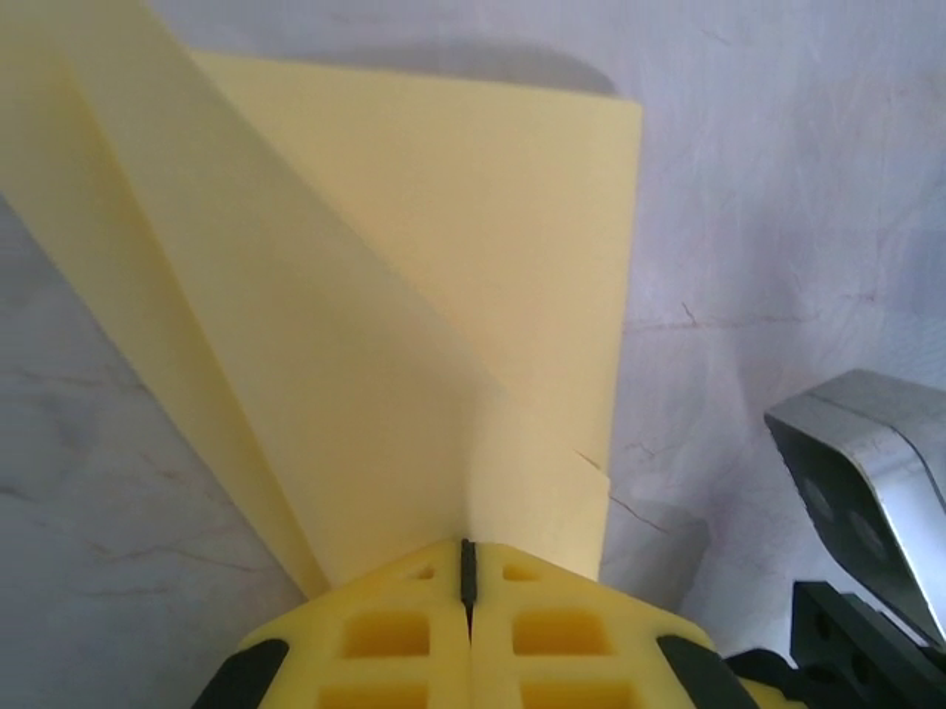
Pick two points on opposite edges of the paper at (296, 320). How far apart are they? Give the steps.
Real size: about 6.0 cm
Edge pixels: (276, 556), (319, 69)
Apparent size = sqrt((319 - 276)^2 + (556 - 69)^2) = 489 px
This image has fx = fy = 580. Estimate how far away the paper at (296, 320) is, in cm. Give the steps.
Distance = focal length * real size / apparent size = 580 * 6.0 / 489 = 7.1 cm
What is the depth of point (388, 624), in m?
0.07
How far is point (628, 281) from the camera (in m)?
0.11
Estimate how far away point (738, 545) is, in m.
0.16
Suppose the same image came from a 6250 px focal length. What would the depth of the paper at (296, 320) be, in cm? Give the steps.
Distance = focal length * real size / apparent size = 6250 * 6.0 / 489 = 76.7 cm
